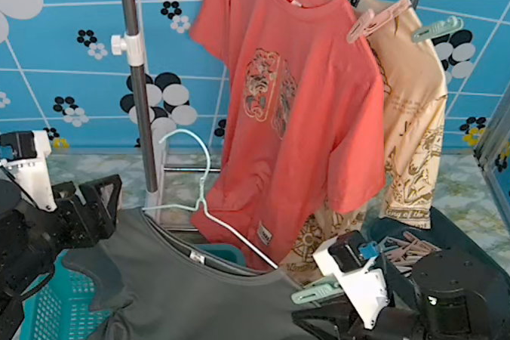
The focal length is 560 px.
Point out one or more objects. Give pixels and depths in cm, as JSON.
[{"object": "mint green clothespin", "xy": [428, 32], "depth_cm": 62.2}, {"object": "metal clothes rack", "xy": [130, 46], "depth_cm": 82.6}]
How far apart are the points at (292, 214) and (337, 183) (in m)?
0.181
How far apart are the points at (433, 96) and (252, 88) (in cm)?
32.4
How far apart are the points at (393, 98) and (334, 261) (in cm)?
26.9
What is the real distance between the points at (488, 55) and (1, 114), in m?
0.995
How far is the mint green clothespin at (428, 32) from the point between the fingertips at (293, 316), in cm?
35.5
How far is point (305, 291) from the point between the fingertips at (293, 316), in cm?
4.7
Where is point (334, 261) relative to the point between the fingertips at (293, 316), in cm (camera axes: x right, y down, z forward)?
2.4, -7.4, -8.8
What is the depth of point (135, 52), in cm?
83.4
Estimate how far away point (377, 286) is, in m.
0.554
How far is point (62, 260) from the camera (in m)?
0.915
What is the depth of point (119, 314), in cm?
88.0
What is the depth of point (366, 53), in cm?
64.2
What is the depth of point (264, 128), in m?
0.925
